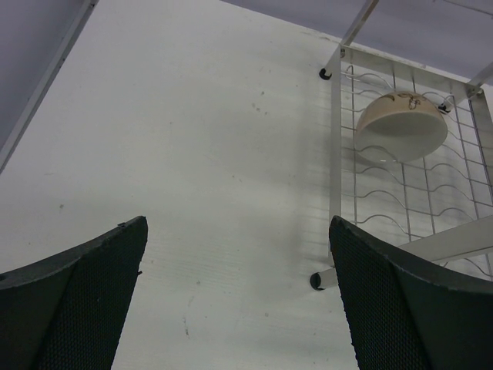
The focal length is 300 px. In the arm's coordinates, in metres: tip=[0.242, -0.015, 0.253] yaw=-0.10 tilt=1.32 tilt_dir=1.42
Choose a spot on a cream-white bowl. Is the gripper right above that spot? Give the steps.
Cream-white bowl: pixel (401, 127)
Where the gripper would land: (198, 298)
Error right in the picture ≈ 0.242 m
Error up in the picture ≈ 0.203 m
Picture right, in the arm's axes = (cos(yaw), sin(yaw)) = (cos(-0.10), sin(-0.10)) = (0.995, -0.100)
Picture up, in the arm's axes = (-sin(yaw), cos(yaw)) = (0.100, 0.995)
Move = error right · picture right + error up · picture up = 0.242 · (0.995, -0.100) + 0.203 · (0.100, 0.995) = (0.261, 0.178) m
Target = tip + move = (0.242, -0.015) + (0.261, 0.178) = (0.503, 0.163) m
Distance to move = √(0.261² + 0.178²) = 0.316 m
Lined up (within 0.02 m)? 0.316 ≥ 0.02, so no
